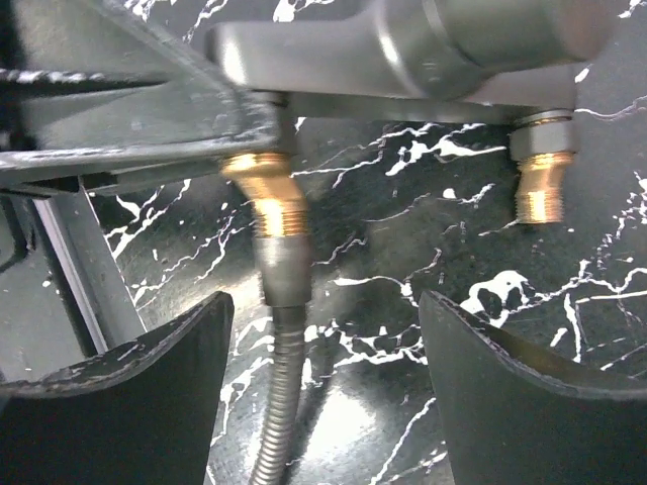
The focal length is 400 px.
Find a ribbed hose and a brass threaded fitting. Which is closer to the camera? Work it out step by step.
Ribbed hose: pixel (288, 318), depth ≈ 14.6 cm
Brass threaded fitting: pixel (542, 171), depth ≈ 18.6 cm
Compare the depths: 14.6 < 18.6
Closer: ribbed hose
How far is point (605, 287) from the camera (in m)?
0.20
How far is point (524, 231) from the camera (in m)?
0.21
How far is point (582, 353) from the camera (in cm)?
19.2
